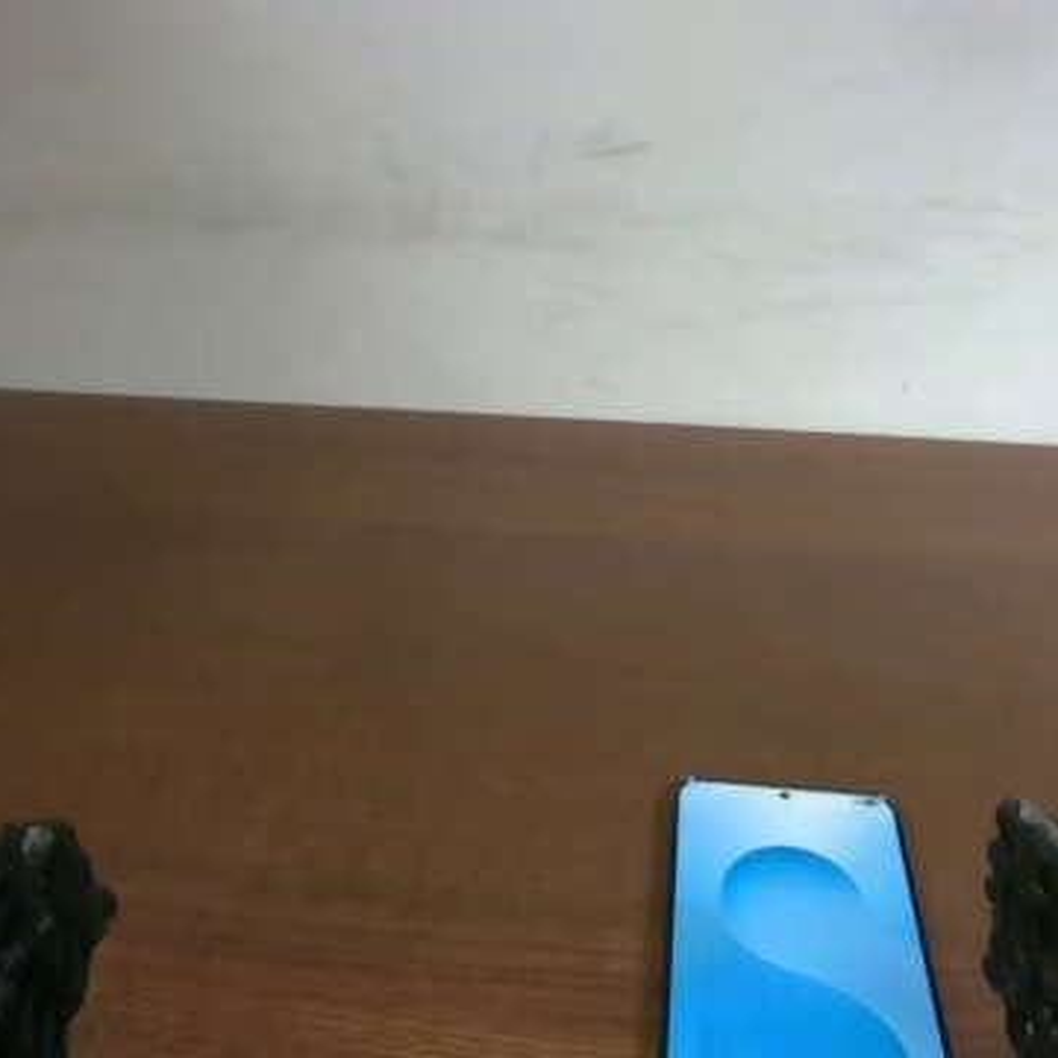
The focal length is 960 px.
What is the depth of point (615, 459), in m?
0.570
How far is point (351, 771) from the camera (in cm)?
34.6
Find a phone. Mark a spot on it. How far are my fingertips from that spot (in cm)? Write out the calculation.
Where the fingertips would meet: pixel (541, 869), depth ≈ 9.5 cm
Phone: pixel (800, 980), depth ≈ 26.8 cm
Forward = object depth − fingertip depth = 26.8 − 9.5 = 17.3 cm
Right of the fingertips ≈ 7.1 cm
Down from the fingertips ≈ 9.3 cm
Total distance = √(forward² + right² + down²) = √(17.3² + 7.1² + 9.3²) = 20.9 cm
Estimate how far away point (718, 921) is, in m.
0.286
